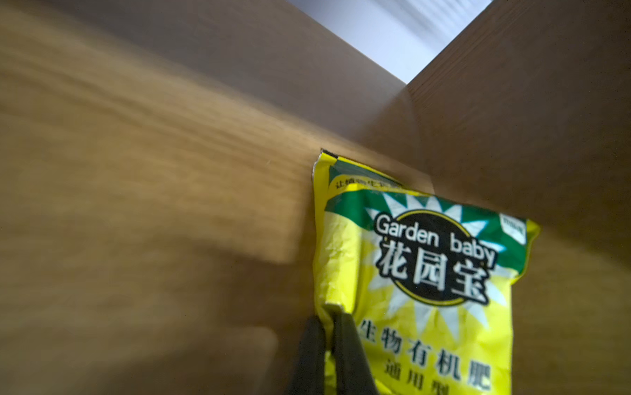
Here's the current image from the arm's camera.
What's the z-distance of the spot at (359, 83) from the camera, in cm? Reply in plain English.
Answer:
The estimated depth of the spot at (359, 83) from the camera is 19.7 centimeters.
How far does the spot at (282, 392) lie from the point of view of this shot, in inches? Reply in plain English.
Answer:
The camera sees the spot at (282, 392) at a depth of 3.4 inches.
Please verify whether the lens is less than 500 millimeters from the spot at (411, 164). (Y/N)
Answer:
Y
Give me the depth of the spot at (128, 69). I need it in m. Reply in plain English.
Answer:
Measured from the camera, the spot at (128, 69) is 0.101 meters away.
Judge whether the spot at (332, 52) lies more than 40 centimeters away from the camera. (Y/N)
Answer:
N
